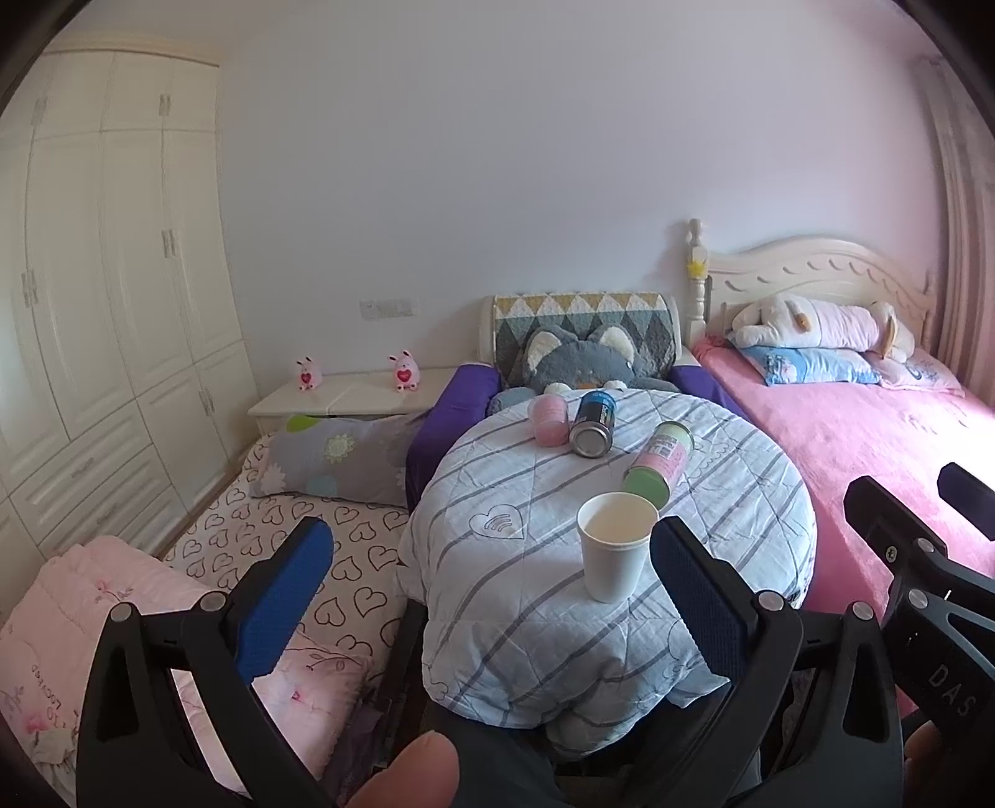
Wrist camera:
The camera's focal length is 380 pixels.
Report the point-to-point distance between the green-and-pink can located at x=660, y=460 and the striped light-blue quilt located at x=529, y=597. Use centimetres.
Approximately 22.0 centimetres
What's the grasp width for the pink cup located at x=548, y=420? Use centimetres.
Approximately 6.0 centimetres
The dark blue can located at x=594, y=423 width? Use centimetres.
Approximately 6.0 centimetres
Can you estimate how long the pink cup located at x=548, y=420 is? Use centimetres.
Approximately 8.6 centimetres
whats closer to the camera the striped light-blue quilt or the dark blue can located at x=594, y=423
The striped light-blue quilt
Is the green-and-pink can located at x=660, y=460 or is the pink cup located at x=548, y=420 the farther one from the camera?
The pink cup
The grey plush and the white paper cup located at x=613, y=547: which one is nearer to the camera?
The white paper cup
